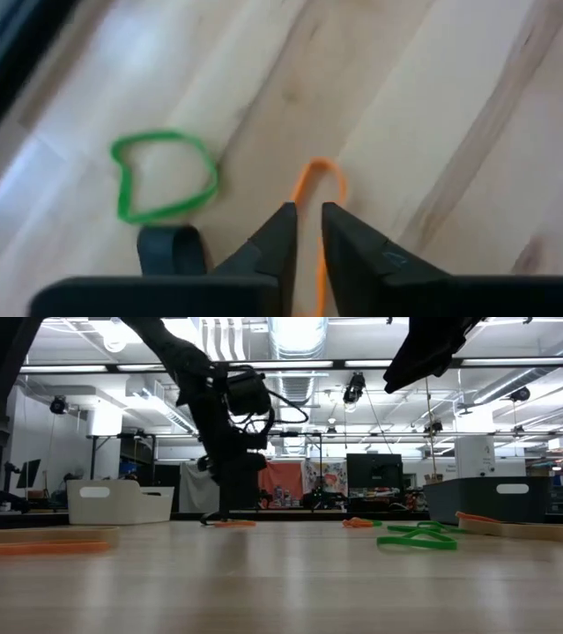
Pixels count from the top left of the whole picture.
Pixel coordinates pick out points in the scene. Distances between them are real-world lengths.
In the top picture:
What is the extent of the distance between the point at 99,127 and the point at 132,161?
0.101 feet

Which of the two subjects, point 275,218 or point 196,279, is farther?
point 275,218

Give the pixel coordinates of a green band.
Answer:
[162,179]

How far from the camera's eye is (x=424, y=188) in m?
0.14

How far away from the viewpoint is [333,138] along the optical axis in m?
0.14

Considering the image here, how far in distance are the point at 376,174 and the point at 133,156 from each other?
0.416 ft

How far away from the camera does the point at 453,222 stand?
13.1cm

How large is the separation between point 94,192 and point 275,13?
0.458 feet

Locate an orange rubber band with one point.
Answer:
[319, 182]

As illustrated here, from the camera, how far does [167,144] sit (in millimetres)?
159

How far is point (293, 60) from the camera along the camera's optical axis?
0.15m

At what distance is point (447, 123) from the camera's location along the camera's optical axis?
5.39 inches

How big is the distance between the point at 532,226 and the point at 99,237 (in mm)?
209

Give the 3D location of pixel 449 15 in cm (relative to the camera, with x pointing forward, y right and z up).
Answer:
(14.4, 8.2, 6.9)

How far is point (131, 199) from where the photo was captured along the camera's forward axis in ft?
0.52

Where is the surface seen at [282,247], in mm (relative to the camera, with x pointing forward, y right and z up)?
(70, 0, -21)

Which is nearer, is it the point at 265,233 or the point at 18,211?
the point at 265,233

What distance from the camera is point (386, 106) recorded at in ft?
0.47
